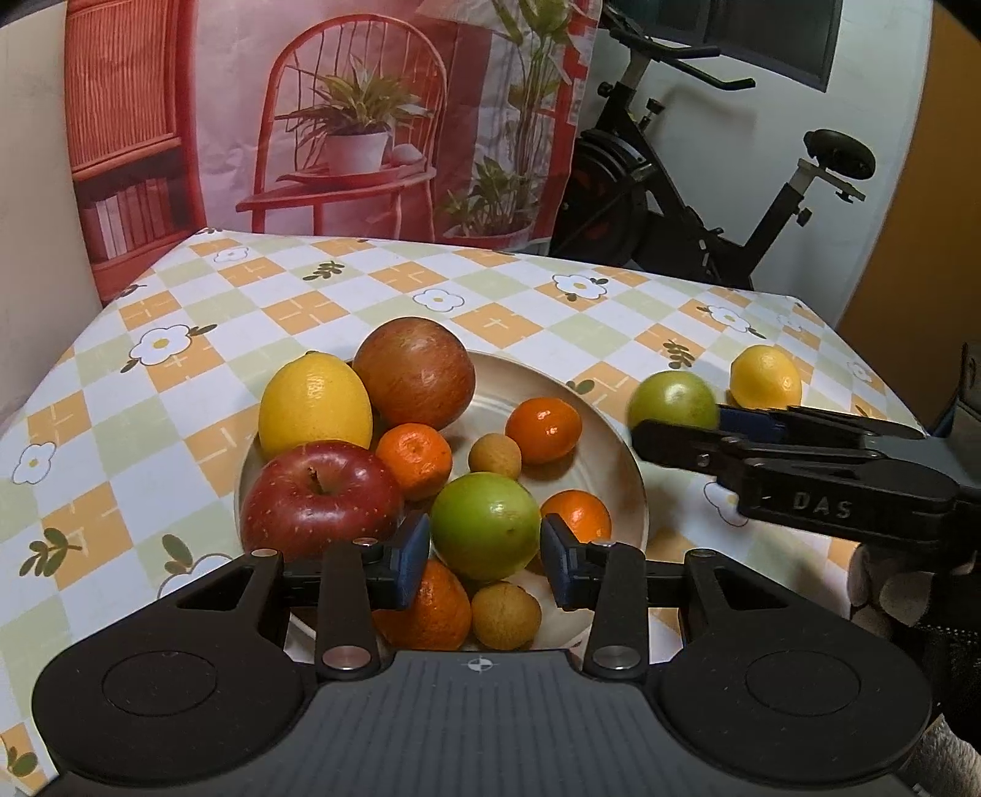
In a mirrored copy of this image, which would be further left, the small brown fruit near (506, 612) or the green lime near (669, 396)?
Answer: the green lime
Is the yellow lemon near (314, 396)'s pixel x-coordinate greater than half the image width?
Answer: no
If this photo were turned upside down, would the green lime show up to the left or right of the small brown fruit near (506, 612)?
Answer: left
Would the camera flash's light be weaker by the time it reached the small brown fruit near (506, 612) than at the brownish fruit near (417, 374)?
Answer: no
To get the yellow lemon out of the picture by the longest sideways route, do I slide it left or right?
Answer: right
